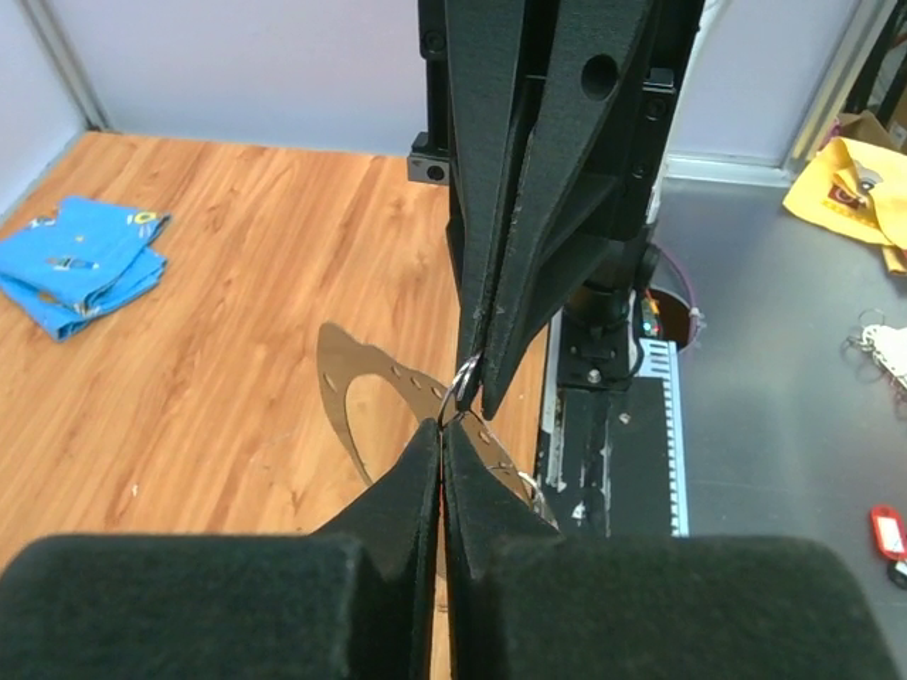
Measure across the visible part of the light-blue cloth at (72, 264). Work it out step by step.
True span ≈ 19.0 cm
Opposite edges: (13, 300), (158, 214)
Span in the image = √((158 − 13)² + (300 − 214)²) = 169 px
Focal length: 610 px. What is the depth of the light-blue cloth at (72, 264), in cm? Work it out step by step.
Distance = focal length × true span ÷ span in the image = 610 × 19.0 ÷ 169 = 68.6 cm
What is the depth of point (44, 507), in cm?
54.3
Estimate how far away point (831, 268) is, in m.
0.696
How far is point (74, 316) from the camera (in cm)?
66.2
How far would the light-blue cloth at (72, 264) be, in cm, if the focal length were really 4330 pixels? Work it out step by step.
Distance = focal length × true span ÷ span in the image = 4330 × 19.0 ÷ 169 = 486.8 cm
